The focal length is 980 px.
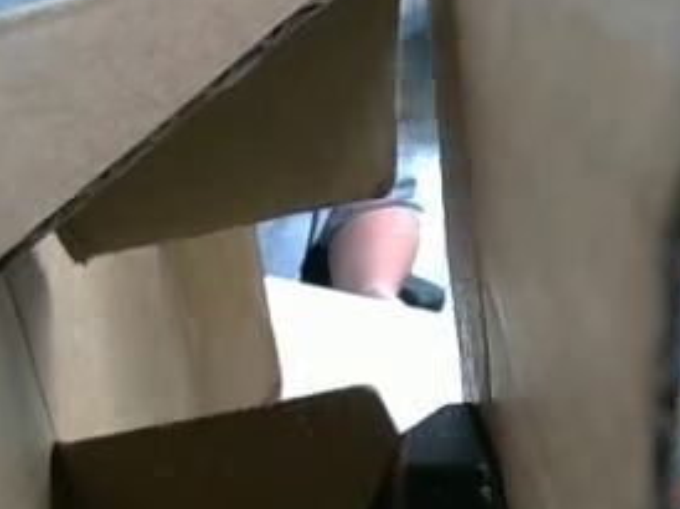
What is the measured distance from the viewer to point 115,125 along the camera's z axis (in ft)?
0.187

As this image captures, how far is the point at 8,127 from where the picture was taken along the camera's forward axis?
0.191 feet

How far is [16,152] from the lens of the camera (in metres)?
0.058

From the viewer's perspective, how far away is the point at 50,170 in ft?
0.187

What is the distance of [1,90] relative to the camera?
0.059 meters

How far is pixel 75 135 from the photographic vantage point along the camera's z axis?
58 millimetres

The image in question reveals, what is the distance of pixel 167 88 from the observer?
0.188 feet

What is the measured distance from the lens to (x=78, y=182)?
56 mm
